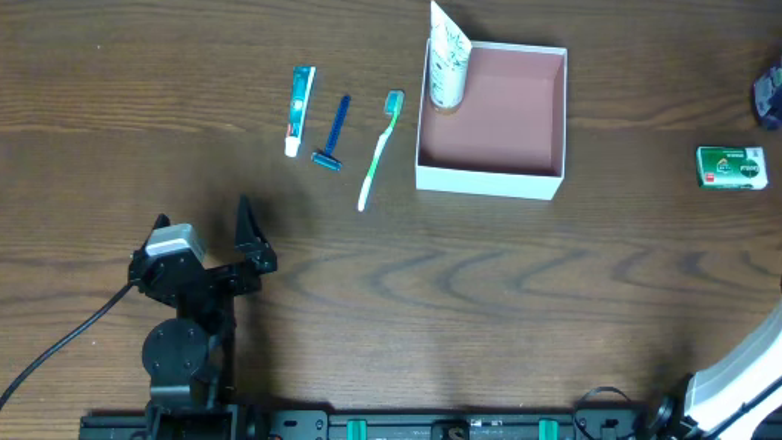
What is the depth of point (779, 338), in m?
0.558
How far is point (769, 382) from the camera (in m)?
0.589
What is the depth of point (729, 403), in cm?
63.0
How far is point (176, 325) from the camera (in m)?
0.599
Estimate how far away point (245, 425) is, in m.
0.699
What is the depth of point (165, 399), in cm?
57.7
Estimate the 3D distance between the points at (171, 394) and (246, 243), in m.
0.168
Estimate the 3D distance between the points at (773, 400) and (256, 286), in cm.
51.1
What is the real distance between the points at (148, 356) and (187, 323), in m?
0.041
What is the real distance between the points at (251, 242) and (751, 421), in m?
0.512
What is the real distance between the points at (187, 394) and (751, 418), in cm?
51.2
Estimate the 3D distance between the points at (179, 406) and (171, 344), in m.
0.067
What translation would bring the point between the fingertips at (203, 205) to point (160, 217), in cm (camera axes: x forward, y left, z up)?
-0.8, 4.5, -1.3
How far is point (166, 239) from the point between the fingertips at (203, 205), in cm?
5.6
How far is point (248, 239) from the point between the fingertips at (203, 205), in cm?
9.6
